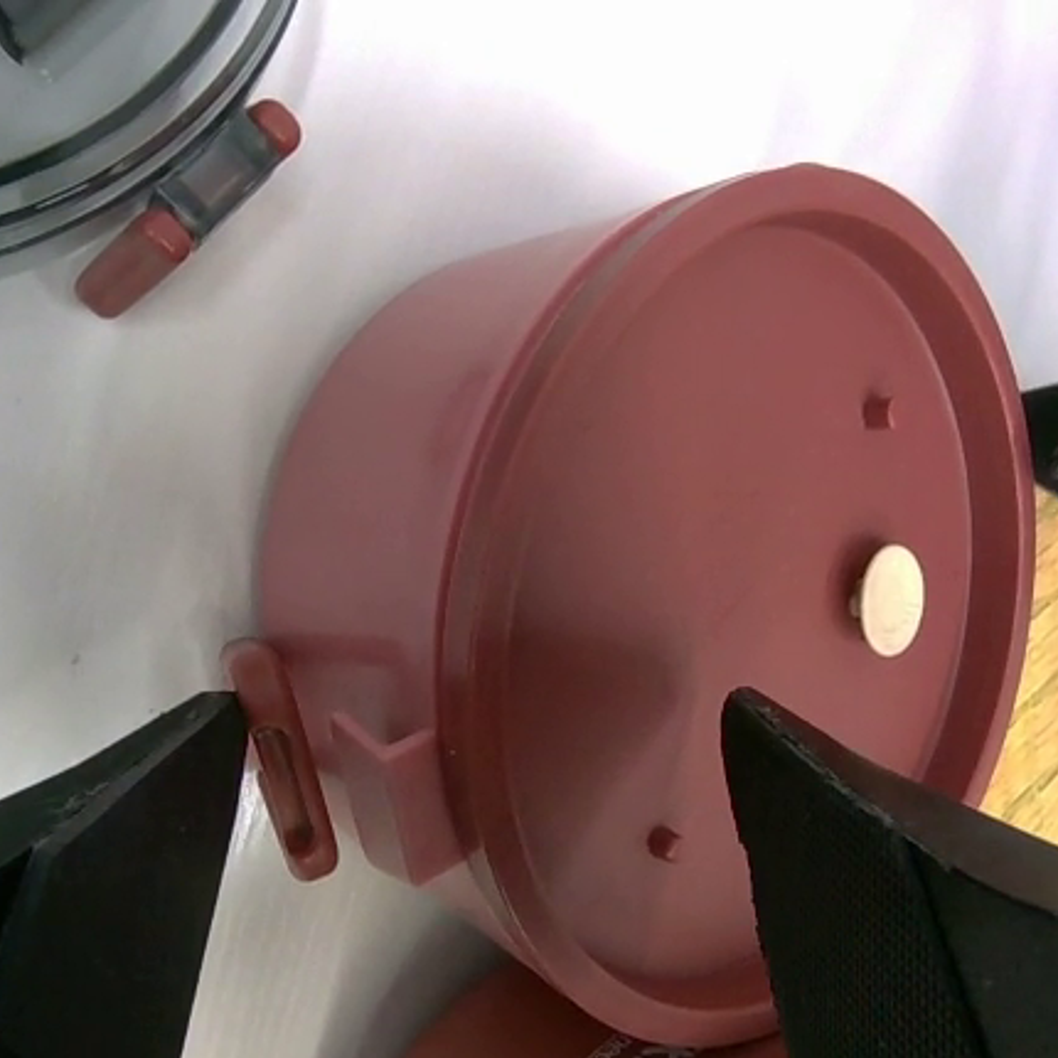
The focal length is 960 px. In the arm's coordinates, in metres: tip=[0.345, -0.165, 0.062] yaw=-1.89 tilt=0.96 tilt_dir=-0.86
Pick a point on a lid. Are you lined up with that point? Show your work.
Lid: at (754, 478)
Spot straight below the gripper: (473, 715)
Offset right in the image ≈ 0.046 m
Offset up in the image ≈ 0.037 m
Image right, in the arm's axes = (cos(yaw), sin(yaw)) = (cos(-1.89), sin(-1.89)) = (-0.314, -0.949)
Image up, in the arm's axes = (-sin(yaw), cos(yaw)) = (0.949, -0.314)
Move = offset right * image right + offset up * image up = 0.046 * (-0.314, -0.949) + 0.037 * (0.949, -0.314) = (0.021, -0.055) m
Goal = tip + move = (0.345, -0.165) + (0.021, -0.055) = (0.366, -0.220) m
Distance to move = sqrt(0.021^2 + (-0.055)^2) = 0.059 m
Lined up (within 0.02 m)? 0.059 >= 0.02, so no
